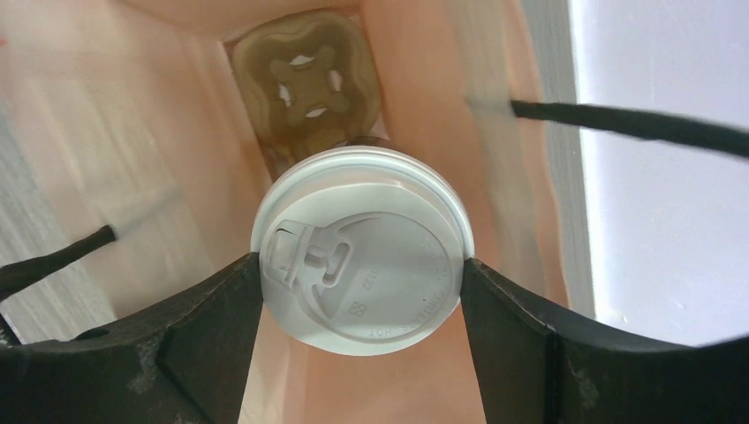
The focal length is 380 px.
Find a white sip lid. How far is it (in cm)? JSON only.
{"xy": [362, 236], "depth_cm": 13.6}
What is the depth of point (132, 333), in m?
0.073
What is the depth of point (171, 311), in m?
0.089
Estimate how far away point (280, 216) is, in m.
0.130
